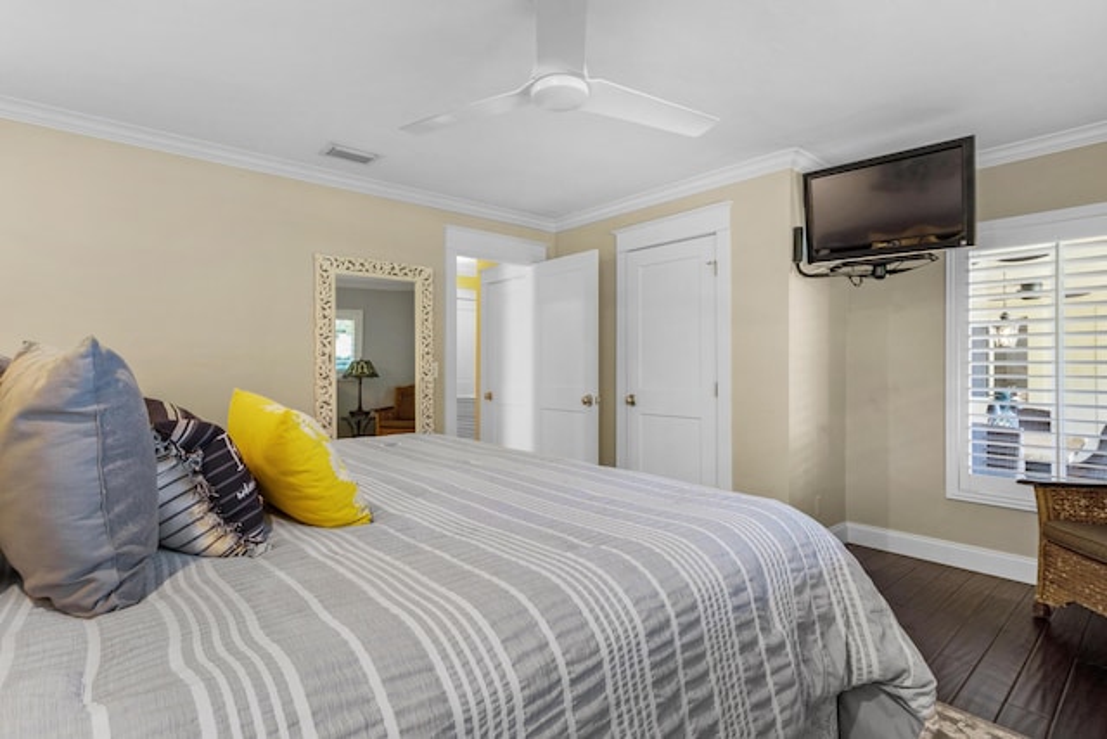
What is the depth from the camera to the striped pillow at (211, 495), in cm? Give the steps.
Edges: (211, 422), (211, 557)
Physical span parallel to the image plane ≈ 29.1 cm
Apparent span = 557 - 422 = 135 px
Focal length ≈ 540 px
Depth = focal length · physical span / apparent span = 540 · 29.1 / 135 = 116.4 cm
